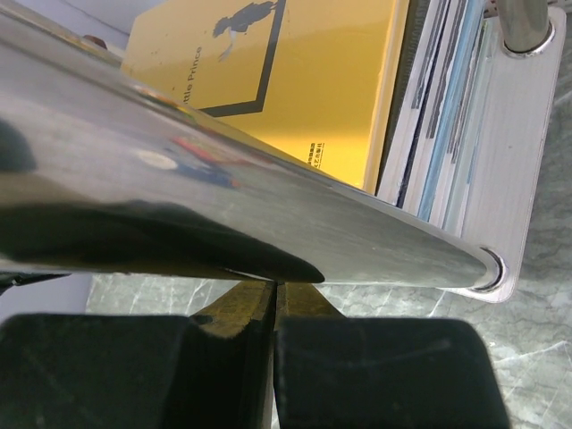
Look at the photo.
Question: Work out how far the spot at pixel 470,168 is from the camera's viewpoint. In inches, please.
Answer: 9.4

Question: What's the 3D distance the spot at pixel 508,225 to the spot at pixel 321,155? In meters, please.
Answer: 0.158

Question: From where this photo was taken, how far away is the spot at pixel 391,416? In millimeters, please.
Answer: 28

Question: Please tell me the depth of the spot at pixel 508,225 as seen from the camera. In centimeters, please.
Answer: 22.4

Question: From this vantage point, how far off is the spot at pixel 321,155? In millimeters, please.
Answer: 136

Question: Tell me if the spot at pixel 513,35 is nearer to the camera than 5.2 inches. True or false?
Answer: False

